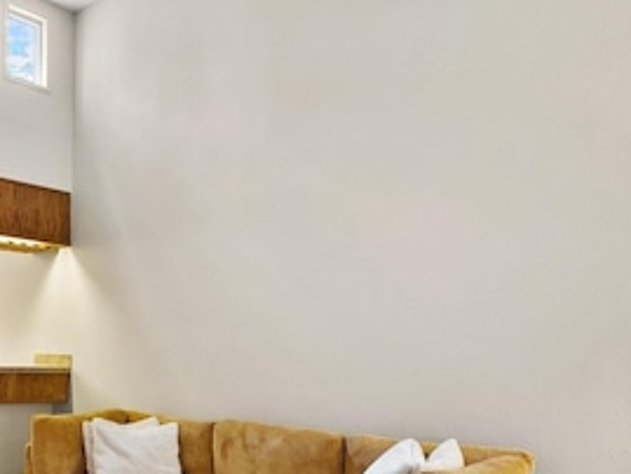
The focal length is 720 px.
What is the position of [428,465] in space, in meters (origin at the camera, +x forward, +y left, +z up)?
(2.66, -0.40, -0.84)

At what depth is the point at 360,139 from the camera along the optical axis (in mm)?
3858

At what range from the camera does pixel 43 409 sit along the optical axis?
5.08 meters

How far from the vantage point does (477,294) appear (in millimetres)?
3384

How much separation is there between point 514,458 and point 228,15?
119 inches

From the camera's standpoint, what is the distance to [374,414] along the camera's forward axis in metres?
3.60

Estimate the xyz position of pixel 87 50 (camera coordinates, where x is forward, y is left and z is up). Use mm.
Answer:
(5324, 1678, 1351)

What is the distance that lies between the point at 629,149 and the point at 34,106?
3796 mm

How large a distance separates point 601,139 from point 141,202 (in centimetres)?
277

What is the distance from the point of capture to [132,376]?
4644 mm

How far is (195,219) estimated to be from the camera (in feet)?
14.6

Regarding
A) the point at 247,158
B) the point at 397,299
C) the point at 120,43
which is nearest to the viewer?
the point at 397,299

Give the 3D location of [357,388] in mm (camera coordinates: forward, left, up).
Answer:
(3677, -203, -772)

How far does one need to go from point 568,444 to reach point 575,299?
59cm

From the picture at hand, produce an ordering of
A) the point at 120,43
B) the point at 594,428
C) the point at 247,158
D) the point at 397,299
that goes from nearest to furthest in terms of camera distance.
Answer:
the point at 594,428
the point at 397,299
the point at 247,158
the point at 120,43

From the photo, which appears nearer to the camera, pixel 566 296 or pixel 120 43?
pixel 566 296

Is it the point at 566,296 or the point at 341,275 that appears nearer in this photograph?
the point at 566,296

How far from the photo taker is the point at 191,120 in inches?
180

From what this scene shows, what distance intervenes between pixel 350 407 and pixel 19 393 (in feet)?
8.30

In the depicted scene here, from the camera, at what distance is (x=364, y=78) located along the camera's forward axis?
389 cm

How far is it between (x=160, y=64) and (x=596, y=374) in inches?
127

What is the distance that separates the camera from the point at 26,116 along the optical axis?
16.5 ft

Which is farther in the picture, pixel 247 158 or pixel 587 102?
pixel 247 158
